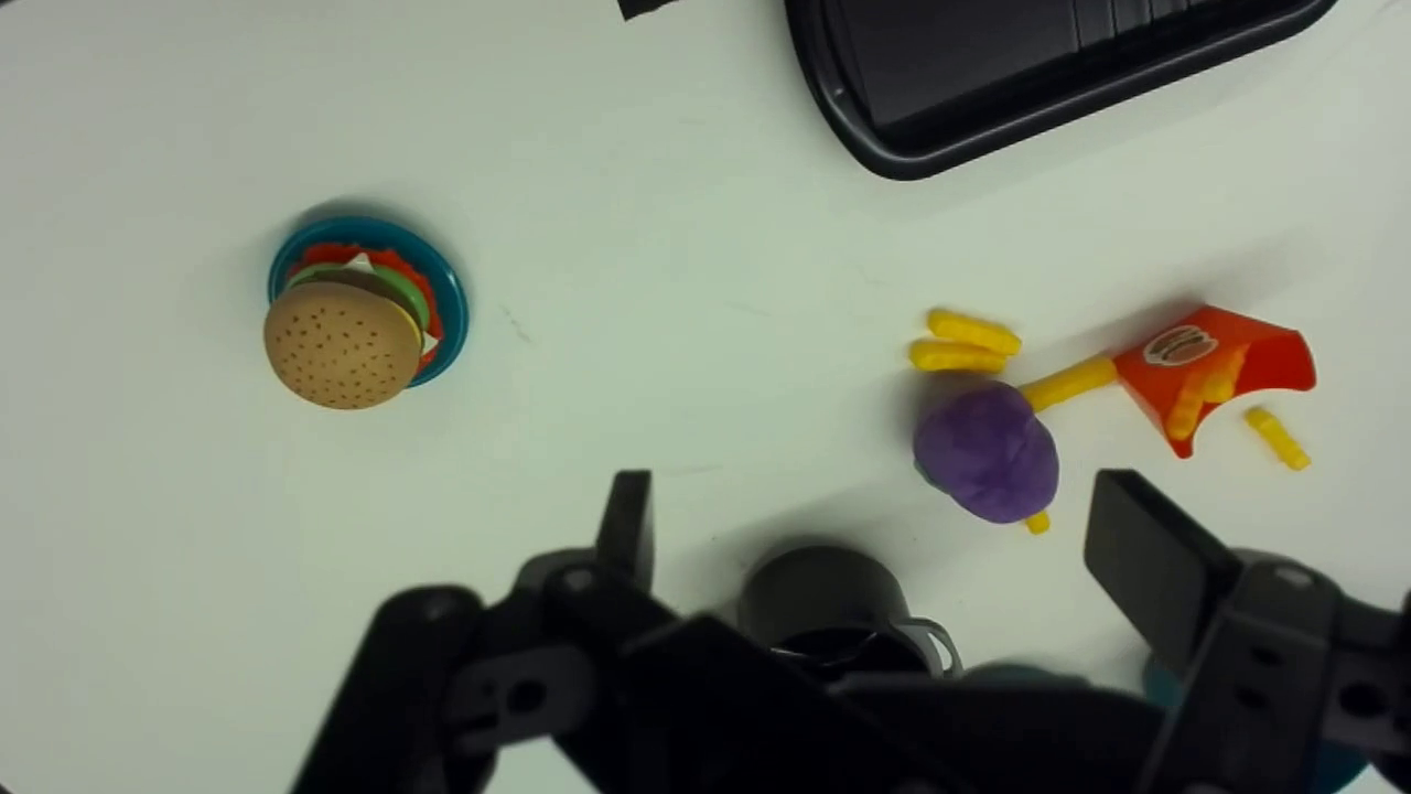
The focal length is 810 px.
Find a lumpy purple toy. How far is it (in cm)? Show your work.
Pixel: (986, 451)
Edge pixels: (947, 400), (1031, 516)
Size in the image = sqrt((1031 - 947)**2 + (516 - 400)**2) = 143 px
Real size ~ 7.8 cm
Distance = focal length * real size / size in the image = 810 * 7.8 / 143 = 44.2 cm
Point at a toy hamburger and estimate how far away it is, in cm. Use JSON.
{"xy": [345, 342], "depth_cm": 36.9}
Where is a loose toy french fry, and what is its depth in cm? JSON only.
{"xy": [1072, 384], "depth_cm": 46.7}
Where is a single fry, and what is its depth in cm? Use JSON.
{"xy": [1279, 438], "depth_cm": 49.6}
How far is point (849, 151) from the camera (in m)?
0.384
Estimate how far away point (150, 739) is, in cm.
56.7
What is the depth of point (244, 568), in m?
0.505
